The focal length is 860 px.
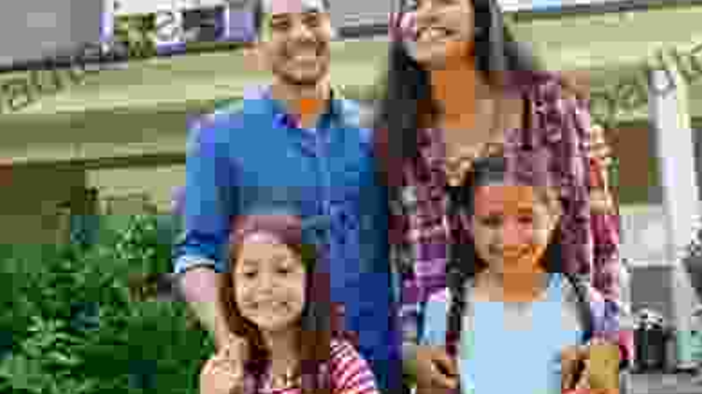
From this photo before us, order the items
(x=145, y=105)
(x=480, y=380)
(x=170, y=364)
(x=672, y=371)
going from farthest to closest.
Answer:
(x=145, y=105), (x=672, y=371), (x=170, y=364), (x=480, y=380)

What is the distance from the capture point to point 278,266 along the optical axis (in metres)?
1.90

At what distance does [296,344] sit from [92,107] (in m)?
7.37

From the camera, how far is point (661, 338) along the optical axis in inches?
341

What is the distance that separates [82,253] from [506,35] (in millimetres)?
4945

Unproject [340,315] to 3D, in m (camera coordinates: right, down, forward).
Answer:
(-0.03, 0.27, 1.97)

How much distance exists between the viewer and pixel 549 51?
7850 mm

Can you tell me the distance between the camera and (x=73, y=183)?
37.3 ft

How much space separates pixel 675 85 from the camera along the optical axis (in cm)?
779

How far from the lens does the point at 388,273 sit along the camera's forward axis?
207cm

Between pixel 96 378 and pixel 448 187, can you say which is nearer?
pixel 448 187

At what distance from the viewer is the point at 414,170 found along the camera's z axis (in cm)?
200

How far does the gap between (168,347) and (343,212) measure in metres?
3.91

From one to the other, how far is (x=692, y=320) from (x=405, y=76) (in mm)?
5469

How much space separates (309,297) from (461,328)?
34cm

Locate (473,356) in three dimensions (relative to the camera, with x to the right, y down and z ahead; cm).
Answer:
(26, 34, 189)

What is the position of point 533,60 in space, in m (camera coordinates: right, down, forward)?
(0.44, -0.33, 2.11)

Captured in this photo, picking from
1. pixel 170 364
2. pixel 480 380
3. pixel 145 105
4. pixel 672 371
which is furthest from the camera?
pixel 145 105

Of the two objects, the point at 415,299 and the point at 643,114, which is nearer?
the point at 415,299

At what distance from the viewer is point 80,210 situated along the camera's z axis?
11.1 m

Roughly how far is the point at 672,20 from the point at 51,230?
312 inches

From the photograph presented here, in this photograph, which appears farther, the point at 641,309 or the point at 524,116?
the point at 641,309

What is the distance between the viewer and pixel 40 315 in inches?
238
